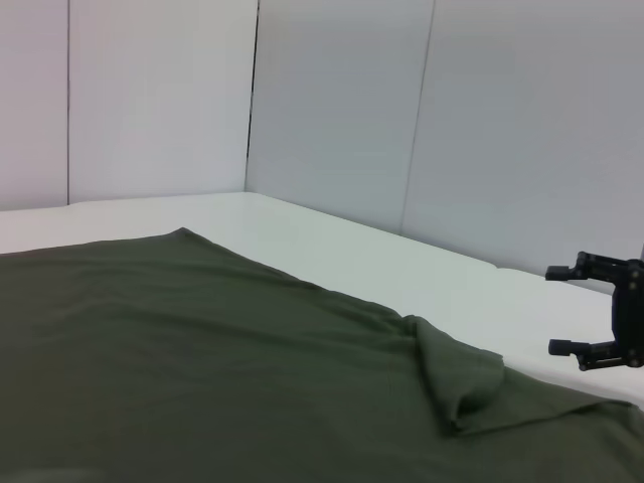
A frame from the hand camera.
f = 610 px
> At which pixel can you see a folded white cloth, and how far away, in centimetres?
This image doesn't seem to have a folded white cloth in it.
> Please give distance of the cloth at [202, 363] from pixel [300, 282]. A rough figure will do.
25 cm.
